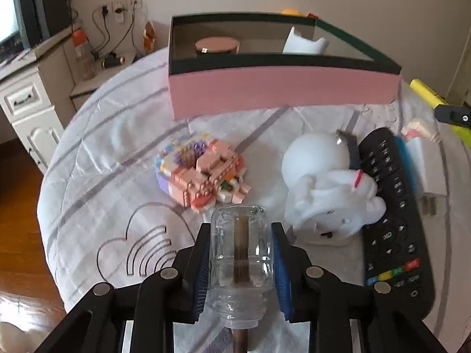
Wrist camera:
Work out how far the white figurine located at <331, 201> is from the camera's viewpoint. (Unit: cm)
10
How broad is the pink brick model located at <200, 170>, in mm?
58
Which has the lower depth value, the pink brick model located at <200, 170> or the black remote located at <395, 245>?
black remote
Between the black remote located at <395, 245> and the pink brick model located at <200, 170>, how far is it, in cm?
12
